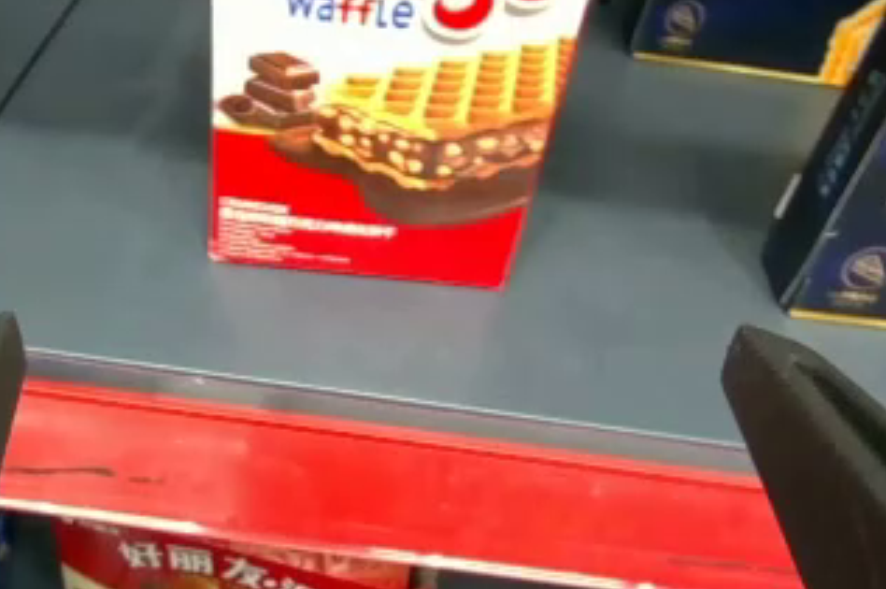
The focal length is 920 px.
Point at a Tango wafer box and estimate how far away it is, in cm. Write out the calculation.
Pixel: (388, 65)
Edge pixels: (212, 76), (568, 80)
Apparent span = sqrt((568 - 212)**2 + (80 - 76)**2) = 356 px
True span ~ 9.7 cm
Depth = focal length * true span / apparent span = 920 * 9.7 / 356 = 25.1 cm
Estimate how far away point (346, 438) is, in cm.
25.2
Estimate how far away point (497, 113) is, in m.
0.255
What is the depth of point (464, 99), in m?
0.252
